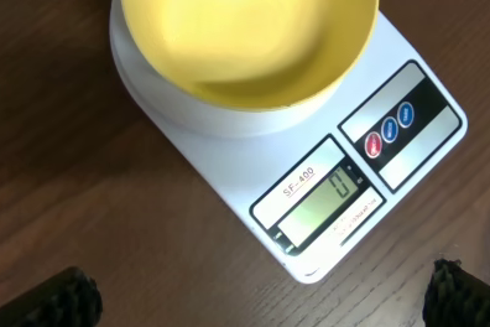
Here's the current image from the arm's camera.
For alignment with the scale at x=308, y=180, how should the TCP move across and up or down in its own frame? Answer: The gripper should go 1.1 in right and 2.0 in down.
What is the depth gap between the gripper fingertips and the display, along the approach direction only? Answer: About 5.4 in.
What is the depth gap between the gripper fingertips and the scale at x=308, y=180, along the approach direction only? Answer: About 5.4 in.
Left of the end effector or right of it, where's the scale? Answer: Right, judging by the image.
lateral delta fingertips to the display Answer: Should be 1.8 in right.
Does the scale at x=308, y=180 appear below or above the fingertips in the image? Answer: The scale at x=308, y=180 appears above the fingertips in the image.
